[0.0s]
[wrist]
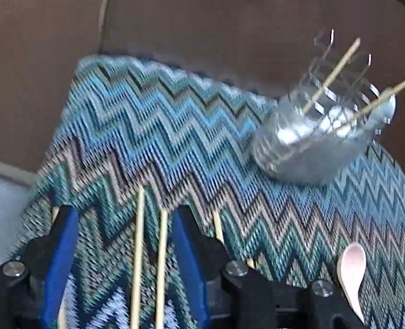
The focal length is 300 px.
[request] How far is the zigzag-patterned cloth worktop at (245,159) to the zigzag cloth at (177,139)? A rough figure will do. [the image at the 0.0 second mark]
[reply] ~3 in.
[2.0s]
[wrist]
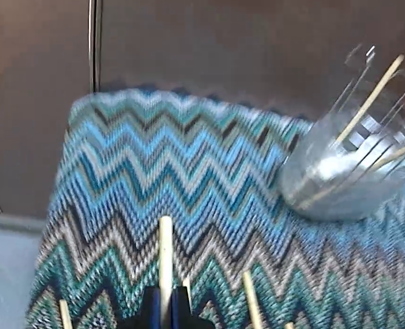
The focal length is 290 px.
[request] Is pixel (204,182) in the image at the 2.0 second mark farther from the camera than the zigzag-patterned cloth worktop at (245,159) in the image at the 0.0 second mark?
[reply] No.
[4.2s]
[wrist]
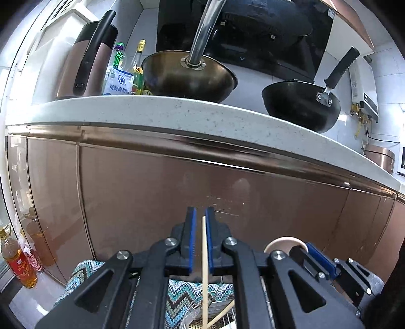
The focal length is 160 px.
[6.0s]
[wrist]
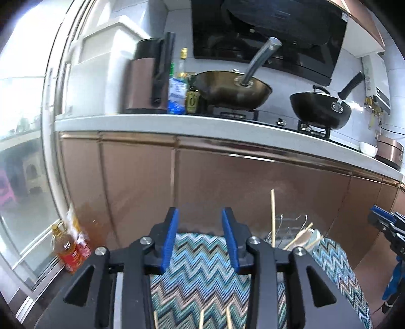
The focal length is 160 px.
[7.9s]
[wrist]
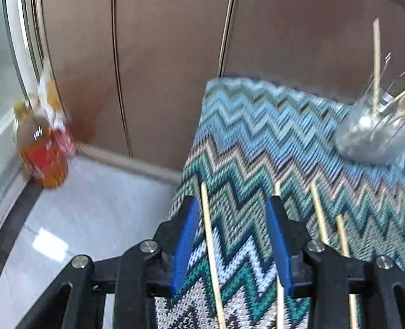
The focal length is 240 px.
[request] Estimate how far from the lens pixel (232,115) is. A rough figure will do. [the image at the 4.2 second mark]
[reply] ~8 in.
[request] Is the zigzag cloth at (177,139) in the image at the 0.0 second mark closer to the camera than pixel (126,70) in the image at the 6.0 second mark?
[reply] Yes.
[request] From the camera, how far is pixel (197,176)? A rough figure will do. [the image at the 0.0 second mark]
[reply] ~12 in.
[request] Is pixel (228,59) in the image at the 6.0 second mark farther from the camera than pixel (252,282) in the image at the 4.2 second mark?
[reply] Yes.
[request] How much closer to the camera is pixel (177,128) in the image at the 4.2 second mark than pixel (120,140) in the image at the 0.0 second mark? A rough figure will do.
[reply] 4 in.
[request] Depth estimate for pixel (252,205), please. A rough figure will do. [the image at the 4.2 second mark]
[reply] ~9 in.
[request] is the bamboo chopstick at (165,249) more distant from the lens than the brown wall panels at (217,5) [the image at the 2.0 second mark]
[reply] No.
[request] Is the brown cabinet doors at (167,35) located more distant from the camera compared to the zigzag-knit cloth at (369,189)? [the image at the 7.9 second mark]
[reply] Yes.
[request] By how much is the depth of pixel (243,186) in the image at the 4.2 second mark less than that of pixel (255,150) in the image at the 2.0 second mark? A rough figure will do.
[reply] 5 in.
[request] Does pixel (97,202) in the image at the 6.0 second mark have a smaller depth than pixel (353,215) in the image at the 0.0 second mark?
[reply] No.
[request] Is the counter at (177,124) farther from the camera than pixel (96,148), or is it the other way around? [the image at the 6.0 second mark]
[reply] Pixel (96,148).
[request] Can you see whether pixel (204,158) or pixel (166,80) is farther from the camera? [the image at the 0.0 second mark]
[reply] Pixel (166,80).
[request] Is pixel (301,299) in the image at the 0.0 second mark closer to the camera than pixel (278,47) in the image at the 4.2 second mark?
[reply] Yes.
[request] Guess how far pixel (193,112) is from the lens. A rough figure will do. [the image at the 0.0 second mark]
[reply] ~15 in.
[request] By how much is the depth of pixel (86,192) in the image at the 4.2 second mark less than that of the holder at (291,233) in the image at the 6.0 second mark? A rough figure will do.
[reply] 7 in.
